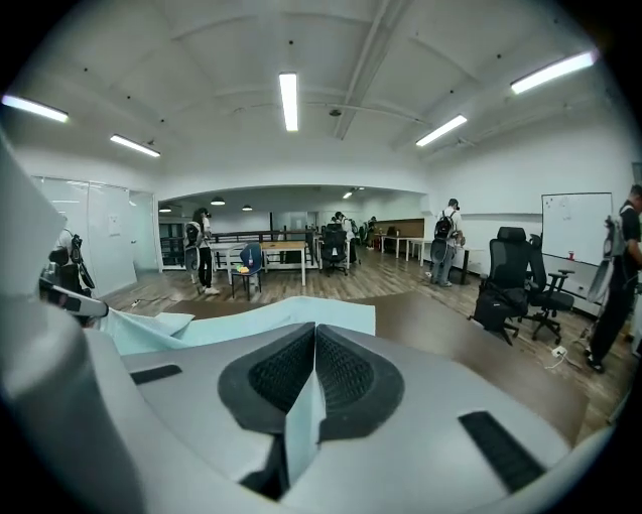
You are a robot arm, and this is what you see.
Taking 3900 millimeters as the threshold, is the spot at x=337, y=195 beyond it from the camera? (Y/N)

Y.

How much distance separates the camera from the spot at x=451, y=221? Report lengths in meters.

Roughly 2.373 meters from the viewpoint.

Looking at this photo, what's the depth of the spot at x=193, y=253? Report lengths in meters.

Looks like 1.985 meters.

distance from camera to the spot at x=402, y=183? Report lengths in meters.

Around 3.785 meters.

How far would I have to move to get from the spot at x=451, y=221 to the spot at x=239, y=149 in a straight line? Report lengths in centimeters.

roughly 504.4 centimeters

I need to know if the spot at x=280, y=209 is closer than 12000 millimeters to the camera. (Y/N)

Y.

